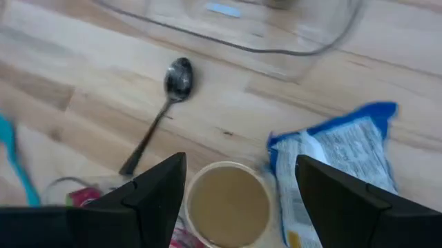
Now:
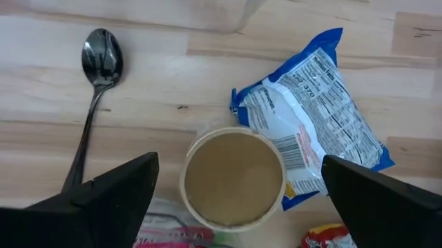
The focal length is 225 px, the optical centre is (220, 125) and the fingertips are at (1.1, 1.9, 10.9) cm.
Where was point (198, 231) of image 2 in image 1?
[193, 239]
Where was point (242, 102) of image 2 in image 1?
[275, 145]
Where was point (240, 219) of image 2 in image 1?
[224, 242]
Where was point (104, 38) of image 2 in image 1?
[183, 67]
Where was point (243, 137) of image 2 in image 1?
[246, 175]
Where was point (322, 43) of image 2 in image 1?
[373, 112]
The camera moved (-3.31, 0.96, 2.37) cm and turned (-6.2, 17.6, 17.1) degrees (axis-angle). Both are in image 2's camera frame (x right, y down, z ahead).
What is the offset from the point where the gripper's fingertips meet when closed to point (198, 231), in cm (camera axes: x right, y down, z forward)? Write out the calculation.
In image 1: (193, 239)
Lens distortion: small
Corrected for the turn = (193, 239) rotated by (6.2, -17.6, -17.1) degrees = (155, 229)
Parallax in x = 155 - 198 = -43 px
Pixels from centre = 155 - 220 = -65 px
Depth = (focal length × move right - pixels from centre × move ahead) / parallax = (225 × (-3.31) - (-65) × 2.37) / (-43) = (-744.75 - (-154.05)) / (-43) = -590.7 / (-43) = 13.7 cm
Right of the camera = (x - centre x) × depth / focal length = (198 - 220) × 13.7 / 225 = -1.3 cm
Down from the camera = (y - centre y) × depth / focal length = (231 - 125) × 13.7 / 225 = 6.5 cm
From the fingertips = (right, down, depth) - fingertips = (-1.3, 6.5, 13.7) - (1.1, 1.9, 10.9) = (-2.4, 4.6, 2.8) cm
Between the fingers? no
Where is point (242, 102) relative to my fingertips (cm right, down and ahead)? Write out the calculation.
In image 1: (275, 145)
Lens distortion: small
Corrected for the turn = (275, 145) rotated by (6.2, -17.6, -17.1) degrees = (205, 114)
Parallax in x = 205 - 242 = -37 px
Pixels from centre = 205 - 220 = -15 px
Depth = (focal length × move right - pixels from centre × move ahead) / parallax = (225 × (-3.31) - (-15) × 2.37) / (-37) = (-744.75 - (-35.55)) / (-37) = -709.2 / (-37) = 19.2 cm
Right of the camera = (x - centre x) × depth / focal length = (242 - 220) × 19.2 / 225 = 1.9 cm
Down from the camera = (y - centre y) × depth / focal length = (102 - 125) × 19.2 / 225 = -2.0 cm
From the fingertips = (right, down, depth) - fingertips = (1.9, -2.0, 19.2) - (1.1, 1.9, 10.9) = (0.8, -3.9, 8.3) cm
Between the fingers? no
